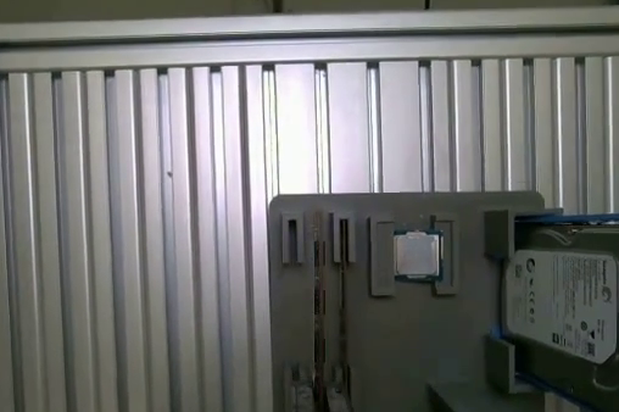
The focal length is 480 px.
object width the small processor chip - 3.3 cm
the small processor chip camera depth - 34.7 cm
